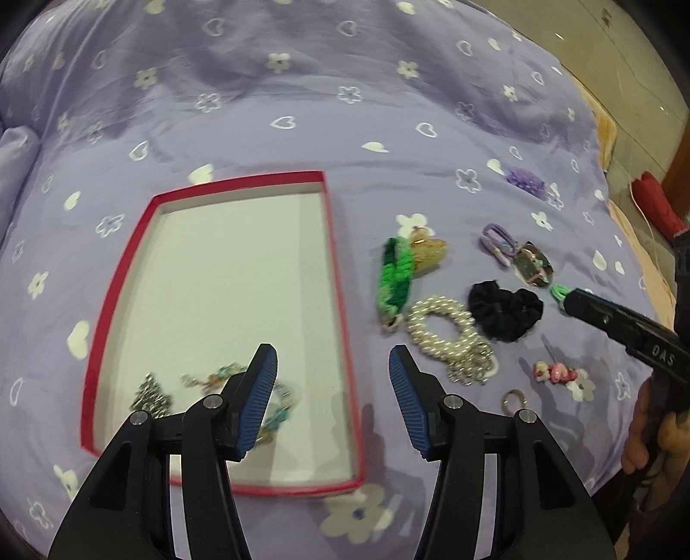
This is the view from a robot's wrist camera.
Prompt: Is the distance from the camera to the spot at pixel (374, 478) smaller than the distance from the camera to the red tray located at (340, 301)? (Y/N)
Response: Y

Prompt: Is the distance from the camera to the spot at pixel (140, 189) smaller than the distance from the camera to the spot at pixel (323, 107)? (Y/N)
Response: Y

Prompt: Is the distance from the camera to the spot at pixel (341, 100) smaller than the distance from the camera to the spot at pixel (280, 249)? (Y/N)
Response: N

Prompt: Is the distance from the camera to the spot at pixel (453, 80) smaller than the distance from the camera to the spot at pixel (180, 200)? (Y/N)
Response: N

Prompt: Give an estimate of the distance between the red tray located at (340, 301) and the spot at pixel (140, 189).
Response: 32.2 centimetres

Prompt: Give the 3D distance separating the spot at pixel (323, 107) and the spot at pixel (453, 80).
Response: 28.3 centimetres

